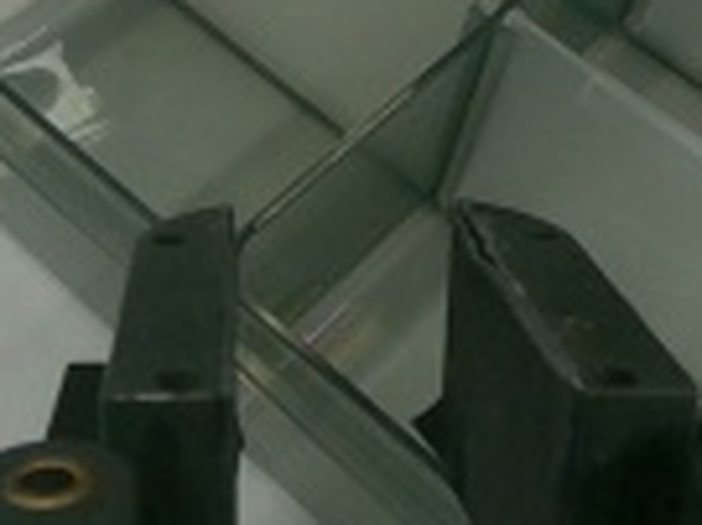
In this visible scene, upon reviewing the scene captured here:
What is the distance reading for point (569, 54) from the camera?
0.128m

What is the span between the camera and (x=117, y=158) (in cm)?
16.1

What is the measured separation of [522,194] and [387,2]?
30mm

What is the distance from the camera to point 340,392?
9.2 centimetres

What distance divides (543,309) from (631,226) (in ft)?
0.199

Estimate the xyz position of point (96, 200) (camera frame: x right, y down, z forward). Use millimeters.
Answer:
(-26, -6, 112)

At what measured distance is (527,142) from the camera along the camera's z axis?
14.1cm

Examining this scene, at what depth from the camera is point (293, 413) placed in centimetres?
9.9

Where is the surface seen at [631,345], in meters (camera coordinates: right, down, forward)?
(0.018, 0.005, 0.077)

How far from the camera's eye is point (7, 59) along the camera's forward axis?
16.7 cm

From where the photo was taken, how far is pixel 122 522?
0.209ft

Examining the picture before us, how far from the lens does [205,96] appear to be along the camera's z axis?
0.170 meters

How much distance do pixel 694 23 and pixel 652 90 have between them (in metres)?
0.012

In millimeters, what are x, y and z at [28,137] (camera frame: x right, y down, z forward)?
(-34, -13, 117)

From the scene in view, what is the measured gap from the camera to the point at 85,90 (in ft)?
0.547
